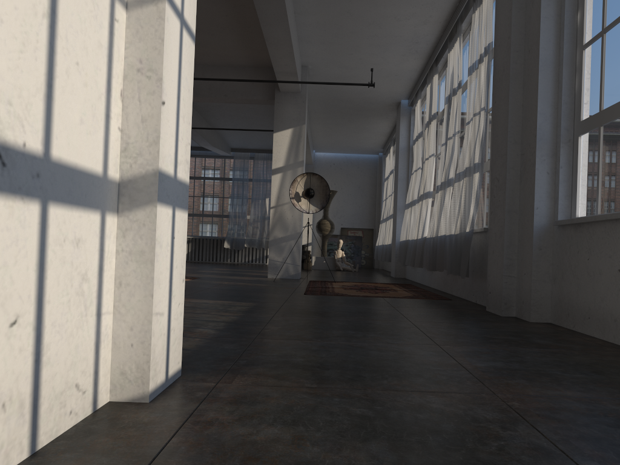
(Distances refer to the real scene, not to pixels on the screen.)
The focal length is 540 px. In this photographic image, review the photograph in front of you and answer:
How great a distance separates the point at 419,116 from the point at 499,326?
7157 mm

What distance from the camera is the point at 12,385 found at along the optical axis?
1256mm

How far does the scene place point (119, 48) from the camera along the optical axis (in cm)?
180

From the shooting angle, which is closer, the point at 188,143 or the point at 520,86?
the point at 188,143

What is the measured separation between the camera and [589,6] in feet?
14.2

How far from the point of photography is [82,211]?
5.18 feet

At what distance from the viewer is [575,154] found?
4.46 m

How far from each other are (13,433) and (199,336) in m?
1.96

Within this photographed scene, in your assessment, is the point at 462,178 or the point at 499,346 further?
the point at 462,178

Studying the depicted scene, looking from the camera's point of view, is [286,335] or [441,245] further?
[441,245]

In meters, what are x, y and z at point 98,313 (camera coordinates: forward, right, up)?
(1.72, -0.75, -0.22)

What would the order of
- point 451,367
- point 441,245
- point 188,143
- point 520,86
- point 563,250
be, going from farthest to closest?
point 441,245, point 520,86, point 563,250, point 451,367, point 188,143

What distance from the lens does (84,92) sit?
5.12 feet

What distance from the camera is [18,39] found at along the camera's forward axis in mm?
1227

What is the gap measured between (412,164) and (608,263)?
8.54 meters

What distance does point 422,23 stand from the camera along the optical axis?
7.95 metres

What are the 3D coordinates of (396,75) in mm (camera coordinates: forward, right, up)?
(10315, 1218, 3248)

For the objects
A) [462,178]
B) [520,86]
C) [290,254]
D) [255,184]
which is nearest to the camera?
[520,86]

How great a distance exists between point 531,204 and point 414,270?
20.2 feet

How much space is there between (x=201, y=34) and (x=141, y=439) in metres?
8.35

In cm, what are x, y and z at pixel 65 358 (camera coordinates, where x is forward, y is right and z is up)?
(151, -75, -32)

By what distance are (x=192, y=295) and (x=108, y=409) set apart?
167 inches

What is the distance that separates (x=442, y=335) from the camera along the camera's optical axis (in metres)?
3.61
